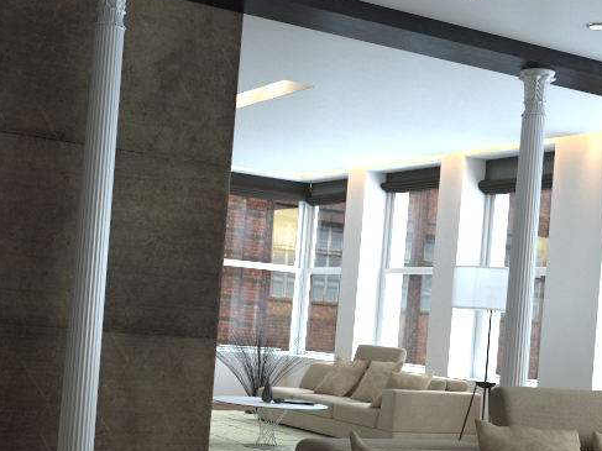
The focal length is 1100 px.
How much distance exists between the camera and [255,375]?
41.9 ft

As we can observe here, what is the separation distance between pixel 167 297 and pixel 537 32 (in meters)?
2.76

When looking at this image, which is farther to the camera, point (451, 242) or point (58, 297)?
point (451, 242)

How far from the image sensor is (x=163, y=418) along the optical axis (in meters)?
6.15

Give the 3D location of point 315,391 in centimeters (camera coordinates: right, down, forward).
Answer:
(16, 174, 1144)

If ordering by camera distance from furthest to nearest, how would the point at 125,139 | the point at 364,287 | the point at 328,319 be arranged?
1. the point at 328,319
2. the point at 364,287
3. the point at 125,139

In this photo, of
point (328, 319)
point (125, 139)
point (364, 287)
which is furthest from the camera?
point (328, 319)

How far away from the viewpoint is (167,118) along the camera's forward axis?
6.23m

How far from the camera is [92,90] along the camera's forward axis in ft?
18.9

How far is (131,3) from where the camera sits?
20.2ft

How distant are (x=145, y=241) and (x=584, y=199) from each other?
17.1 ft

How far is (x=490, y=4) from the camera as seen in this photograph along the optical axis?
6.29 m

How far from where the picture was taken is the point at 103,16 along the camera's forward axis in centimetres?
579

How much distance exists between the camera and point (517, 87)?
827 cm

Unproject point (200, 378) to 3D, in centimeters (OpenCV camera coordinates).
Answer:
(-58, 89, 628)

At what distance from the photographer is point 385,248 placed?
1328 cm

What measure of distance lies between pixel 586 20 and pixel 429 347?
5.86 meters

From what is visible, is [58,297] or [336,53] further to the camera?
[336,53]

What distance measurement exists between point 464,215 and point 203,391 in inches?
232

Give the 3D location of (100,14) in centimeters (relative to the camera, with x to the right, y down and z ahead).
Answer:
(-105, -110, 581)

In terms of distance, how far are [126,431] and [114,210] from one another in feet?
4.05

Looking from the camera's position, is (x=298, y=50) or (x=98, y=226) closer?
(x=98, y=226)

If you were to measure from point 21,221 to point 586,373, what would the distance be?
581cm
